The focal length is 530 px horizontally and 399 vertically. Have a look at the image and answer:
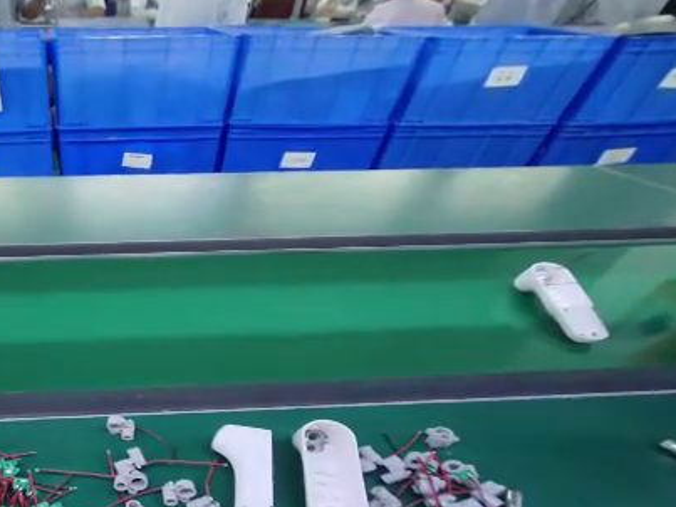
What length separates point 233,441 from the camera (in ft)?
1.14

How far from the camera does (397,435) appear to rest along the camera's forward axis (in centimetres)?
43.4

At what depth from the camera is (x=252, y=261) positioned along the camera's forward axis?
2.360 feet

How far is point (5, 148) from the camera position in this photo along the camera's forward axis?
160.0 centimetres

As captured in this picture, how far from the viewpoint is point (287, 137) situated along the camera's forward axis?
6.646 ft

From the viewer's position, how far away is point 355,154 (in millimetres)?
2172

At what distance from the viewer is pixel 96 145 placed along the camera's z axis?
67.86 inches

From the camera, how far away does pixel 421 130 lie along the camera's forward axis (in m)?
2.25

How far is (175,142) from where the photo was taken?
1849 millimetres

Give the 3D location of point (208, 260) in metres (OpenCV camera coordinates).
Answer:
(-0.146, 0.001, 0.684)
